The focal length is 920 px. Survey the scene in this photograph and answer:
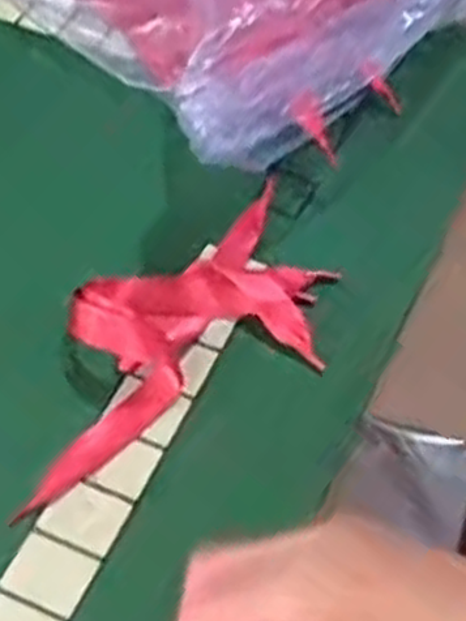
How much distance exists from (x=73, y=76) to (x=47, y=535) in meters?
0.29

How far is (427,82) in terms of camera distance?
565 mm

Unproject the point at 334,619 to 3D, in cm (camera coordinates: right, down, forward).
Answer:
(3.4, 10.2, 30.2)

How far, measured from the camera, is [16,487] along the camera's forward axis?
23.77 inches

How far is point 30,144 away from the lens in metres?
0.57

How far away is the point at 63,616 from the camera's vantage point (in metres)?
0.44

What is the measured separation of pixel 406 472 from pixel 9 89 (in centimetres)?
34.3

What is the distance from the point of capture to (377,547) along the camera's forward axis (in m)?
0.33

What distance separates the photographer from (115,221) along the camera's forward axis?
57.9 cm

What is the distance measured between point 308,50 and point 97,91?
14.9 cm

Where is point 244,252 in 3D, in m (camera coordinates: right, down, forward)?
(0.008, -0.034, 0.531)

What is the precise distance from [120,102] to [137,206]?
2.52 inches

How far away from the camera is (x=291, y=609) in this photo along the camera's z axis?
11.96 inches

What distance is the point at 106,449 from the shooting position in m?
0.48

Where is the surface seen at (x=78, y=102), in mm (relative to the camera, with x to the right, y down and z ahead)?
(-93, -128, 577)

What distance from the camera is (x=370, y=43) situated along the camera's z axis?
1.703 feet

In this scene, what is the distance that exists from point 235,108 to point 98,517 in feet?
0.72

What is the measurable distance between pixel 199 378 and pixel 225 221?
0.11 m
